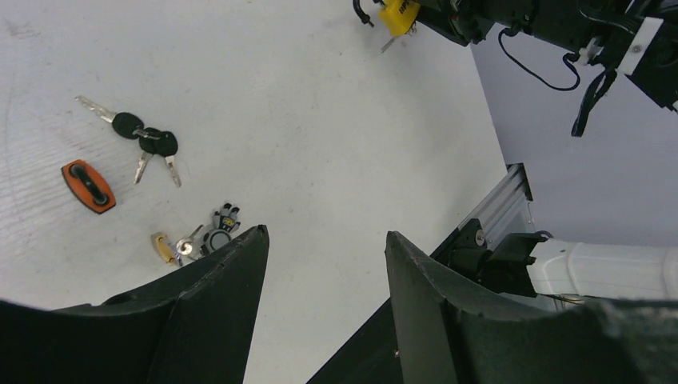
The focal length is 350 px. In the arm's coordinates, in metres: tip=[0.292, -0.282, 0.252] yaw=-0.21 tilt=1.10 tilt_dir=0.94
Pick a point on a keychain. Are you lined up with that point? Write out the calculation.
Keychain: at (196, 240)
Spot straight below the gripper: (182, 224)
Error right in the picture ~ 0.014 m
Error up in the picture ~ -0.016 m
Picture right, in the arm's axes = (cos(yaw), sin(yaw)) = (cos(-0.21), sin(-0.21)) = (0.978, -0.208)
Picture up, in the arm's axes = (-sin(yaw), cos(yaw)) = (0.208, 0.978)
Move = error right * picture right + error up * picture up = 0.014 * (0.978, -0.208) + (-0.016) * (0.208, 0.978) = (0.010, -0.019) m
Goal = tip + move = (0.292, -0.282) + (0.010, -0.019) = (0.302, -0.301) m
Length of the move = sqrt(0.010**2 + (-0.019)**2) = 0.021 m
Lined up (within 0.02 m)? 0.021 >= 0.02, so no
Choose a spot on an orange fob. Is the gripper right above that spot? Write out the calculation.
Orange fob: at (88, 186)
Spot straight below the gripper: (182, 224)
Error right in the picture ~ -0.081 m
Error up in the picture ~ 0.028 m
Picture right, in the arm's axes = (cos(yaw), sin(yaw)) = (cos(-0.21), sin(-0.21)) = (0.978, -0.208)
Picture up, in the arm's axes = (-sin(yaw), cos(yaw)) = (0.208, 0.978)
Move = error right * picture right + error up * picture up = -0.081 * (0.978, -0.208) + 0.028 * (0.208, 0.978) = (-0.073, 0.044) m
Goal = tip + move = (0.292, -0.282) + (-0.073, 0.044) = (0.219, -0.238) m
Length of the move = sqrt((-0.073)**2 + 0.044**2) = 0.085 m
Lined up (within 0.02 m)? 0.085 >= 0.02, so no
